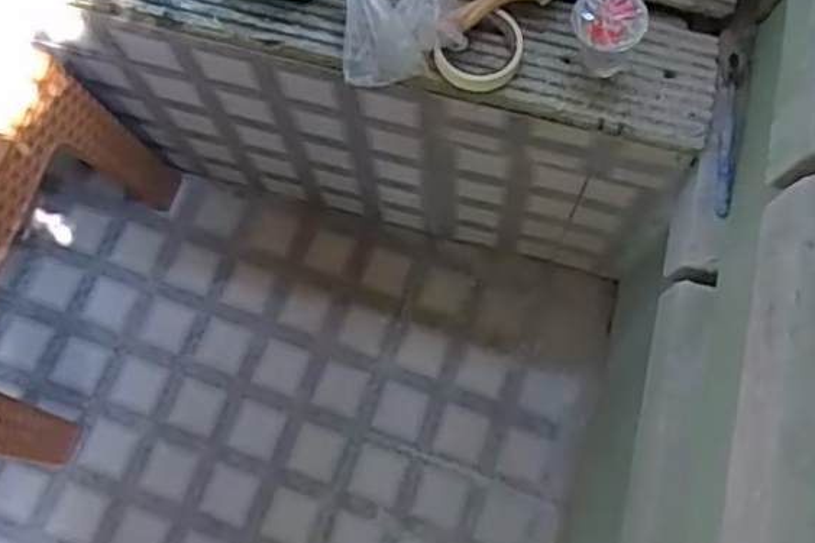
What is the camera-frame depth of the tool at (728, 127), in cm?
87.6
